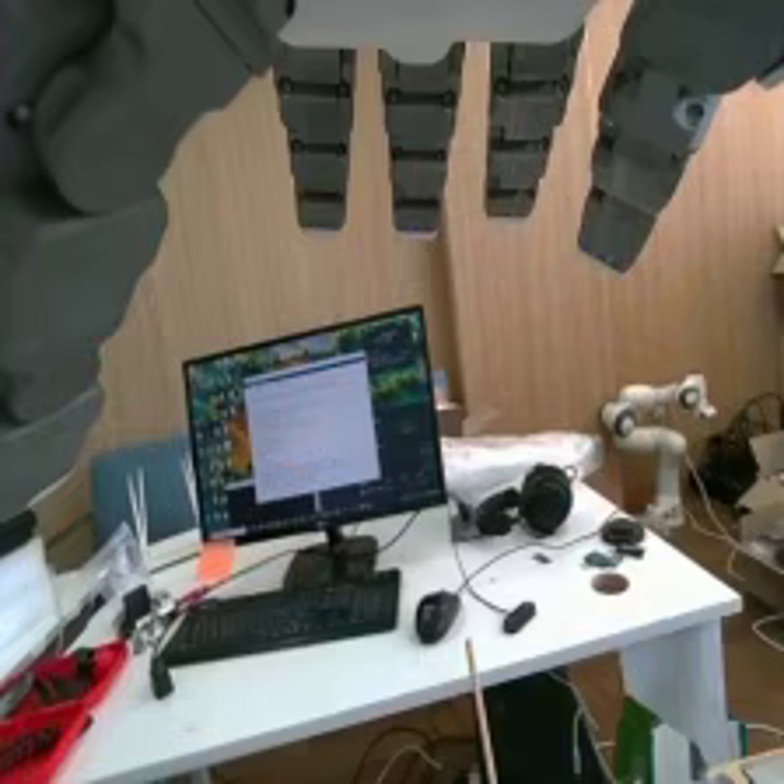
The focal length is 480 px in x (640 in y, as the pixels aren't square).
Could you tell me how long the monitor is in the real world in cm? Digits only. 54.3
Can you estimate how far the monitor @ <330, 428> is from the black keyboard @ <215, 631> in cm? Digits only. 37.2
